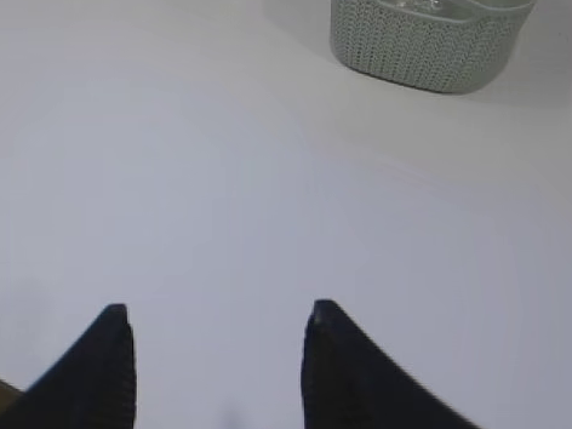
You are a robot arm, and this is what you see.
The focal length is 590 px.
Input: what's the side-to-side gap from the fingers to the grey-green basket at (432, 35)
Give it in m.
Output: Right: 0.165 m
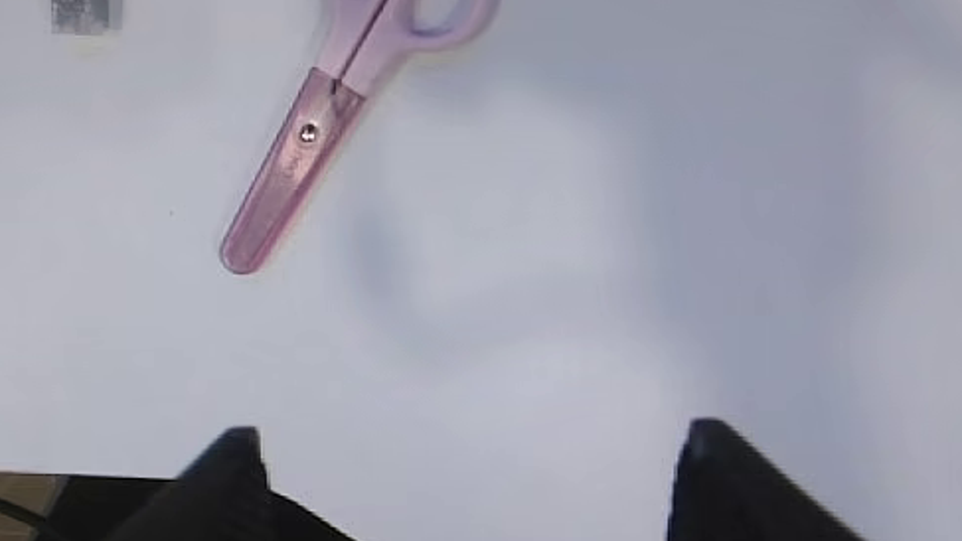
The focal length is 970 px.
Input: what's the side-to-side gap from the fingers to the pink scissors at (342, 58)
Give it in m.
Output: Left: 0.032 m
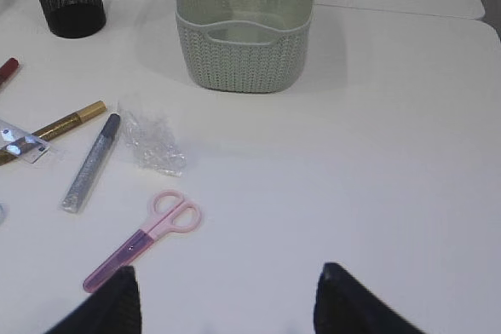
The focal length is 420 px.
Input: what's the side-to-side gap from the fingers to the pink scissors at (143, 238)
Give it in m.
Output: Left: 0.070 m
